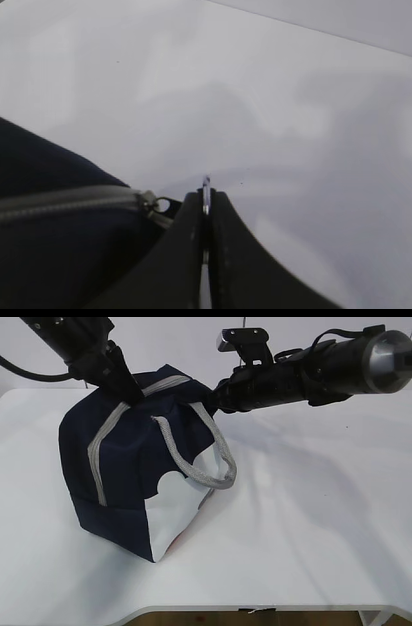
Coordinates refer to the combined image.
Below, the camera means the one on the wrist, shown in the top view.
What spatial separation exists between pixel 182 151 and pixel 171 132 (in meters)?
0.025

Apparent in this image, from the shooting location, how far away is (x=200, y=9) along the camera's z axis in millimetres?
394

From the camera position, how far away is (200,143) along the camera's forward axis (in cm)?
29.4

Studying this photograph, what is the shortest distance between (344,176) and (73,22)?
38.0 centimetres

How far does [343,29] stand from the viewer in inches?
12.51

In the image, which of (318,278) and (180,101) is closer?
(318,278)

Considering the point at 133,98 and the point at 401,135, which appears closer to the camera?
the point at 401,135

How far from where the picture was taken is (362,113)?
0.921 ft

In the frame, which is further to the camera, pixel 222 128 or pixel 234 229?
pixel 222 128

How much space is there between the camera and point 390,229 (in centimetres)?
22.9

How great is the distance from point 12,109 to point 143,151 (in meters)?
0.172

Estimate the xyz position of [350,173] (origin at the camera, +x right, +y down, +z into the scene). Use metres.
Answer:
(0.112, 0.015, 0.255)

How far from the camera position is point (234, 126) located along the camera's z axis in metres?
0.298

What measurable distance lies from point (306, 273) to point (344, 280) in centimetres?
2.4

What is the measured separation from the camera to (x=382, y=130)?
0.882ft

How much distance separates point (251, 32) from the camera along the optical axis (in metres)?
0.358

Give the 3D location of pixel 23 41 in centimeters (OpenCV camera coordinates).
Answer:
(-23.6, -14.6, 42.6)
